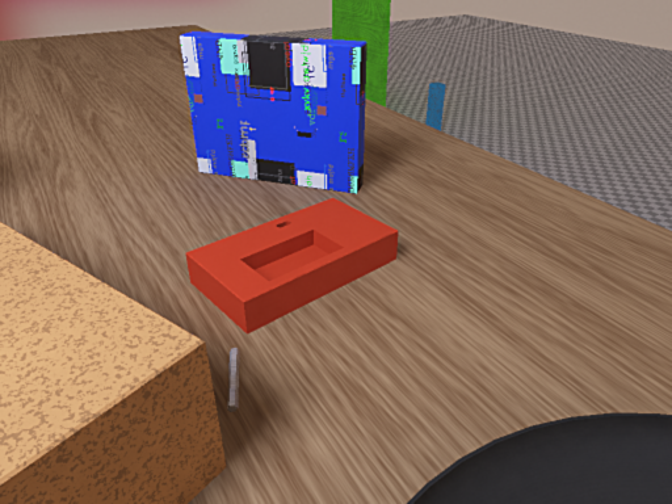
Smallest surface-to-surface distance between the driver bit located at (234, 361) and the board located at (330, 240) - 13 mm
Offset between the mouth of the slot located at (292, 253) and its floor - 9 mm
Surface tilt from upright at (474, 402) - 90°
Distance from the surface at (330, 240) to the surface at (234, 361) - 84 mm
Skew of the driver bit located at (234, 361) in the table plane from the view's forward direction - 8°
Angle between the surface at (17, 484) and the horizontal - 90°
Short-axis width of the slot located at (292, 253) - 25 mm
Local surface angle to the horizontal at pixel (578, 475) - 26°
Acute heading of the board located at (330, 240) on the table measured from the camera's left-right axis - 41°
